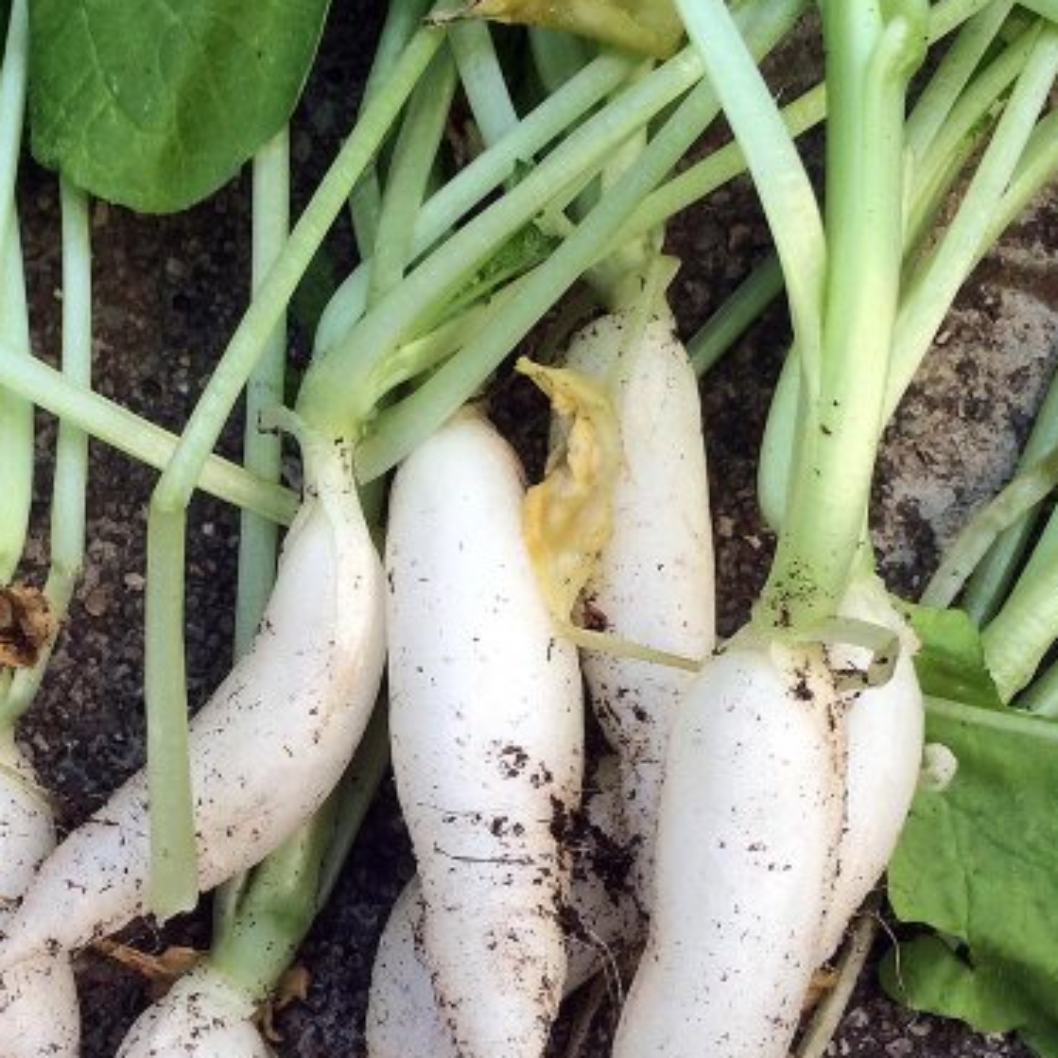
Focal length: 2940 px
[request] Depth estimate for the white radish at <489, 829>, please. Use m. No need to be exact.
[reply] ~0.41 m
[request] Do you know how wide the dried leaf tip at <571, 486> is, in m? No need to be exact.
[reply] ~0.01 m
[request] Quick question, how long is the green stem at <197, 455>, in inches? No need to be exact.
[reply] ~5 in
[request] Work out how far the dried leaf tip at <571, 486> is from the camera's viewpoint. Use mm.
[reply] ~409 mm
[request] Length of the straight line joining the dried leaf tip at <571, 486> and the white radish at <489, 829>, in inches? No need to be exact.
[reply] ~2 in
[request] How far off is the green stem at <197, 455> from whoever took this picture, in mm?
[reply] ~394 mm
